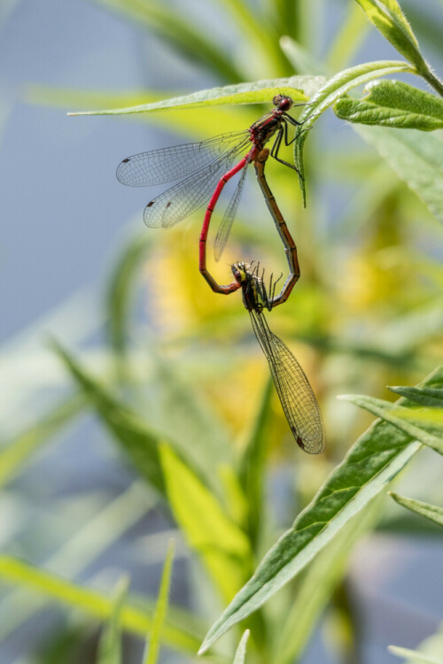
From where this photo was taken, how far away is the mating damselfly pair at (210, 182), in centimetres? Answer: 17.3 cm
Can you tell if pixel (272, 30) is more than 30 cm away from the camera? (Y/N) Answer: N
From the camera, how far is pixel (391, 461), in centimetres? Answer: 10.3 cm
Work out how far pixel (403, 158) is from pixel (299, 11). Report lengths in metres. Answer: 0.086 m
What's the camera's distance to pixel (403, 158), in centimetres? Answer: 11.7 cm
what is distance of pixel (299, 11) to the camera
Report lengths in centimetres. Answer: 19.6 cm
